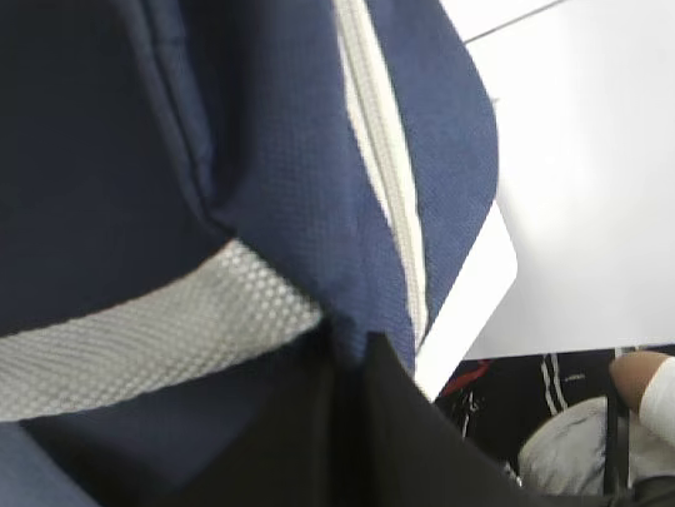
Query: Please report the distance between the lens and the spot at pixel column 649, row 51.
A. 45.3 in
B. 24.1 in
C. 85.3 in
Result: B
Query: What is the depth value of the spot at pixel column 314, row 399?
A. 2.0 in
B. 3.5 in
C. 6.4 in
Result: B
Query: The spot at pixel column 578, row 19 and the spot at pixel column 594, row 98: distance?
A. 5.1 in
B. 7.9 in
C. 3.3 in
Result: C
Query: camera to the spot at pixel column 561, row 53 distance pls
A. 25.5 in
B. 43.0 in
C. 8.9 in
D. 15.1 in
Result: A
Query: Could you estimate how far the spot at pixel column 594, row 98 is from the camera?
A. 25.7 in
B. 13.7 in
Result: A
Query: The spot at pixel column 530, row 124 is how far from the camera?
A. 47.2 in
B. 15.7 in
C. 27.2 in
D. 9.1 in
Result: C
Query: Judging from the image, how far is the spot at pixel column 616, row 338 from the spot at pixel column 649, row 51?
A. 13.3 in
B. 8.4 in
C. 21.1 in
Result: A
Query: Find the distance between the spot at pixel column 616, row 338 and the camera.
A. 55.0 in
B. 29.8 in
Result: B
